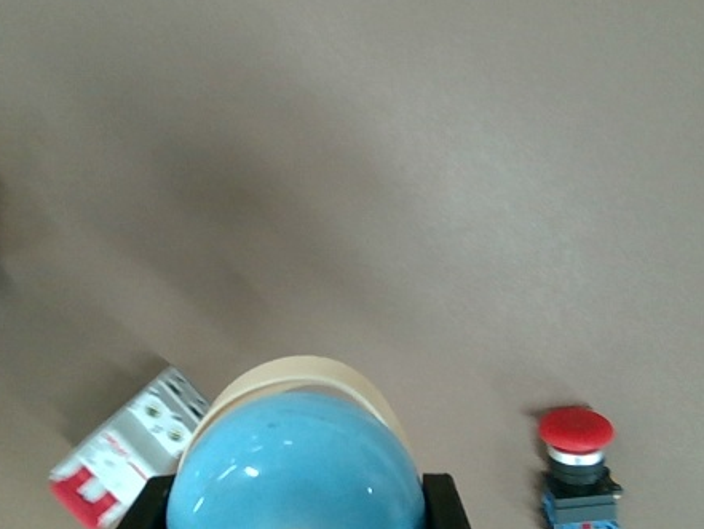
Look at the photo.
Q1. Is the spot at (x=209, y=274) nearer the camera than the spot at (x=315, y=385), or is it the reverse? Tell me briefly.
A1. The nearer one is the spot at (x=315, y=385).

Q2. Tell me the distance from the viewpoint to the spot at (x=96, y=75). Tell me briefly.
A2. Depth: 32.7 centimetres.

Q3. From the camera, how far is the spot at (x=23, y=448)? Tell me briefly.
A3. The camera is 36.6 centimetres from the spot at (x=23, y=448).

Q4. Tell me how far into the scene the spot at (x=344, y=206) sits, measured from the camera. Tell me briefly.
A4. Around 33.4 centimetres.

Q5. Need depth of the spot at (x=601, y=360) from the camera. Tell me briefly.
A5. Somewhere near 34.3 centimetres.

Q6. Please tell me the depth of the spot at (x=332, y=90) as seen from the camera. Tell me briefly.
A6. Around 32.4 centimetres.

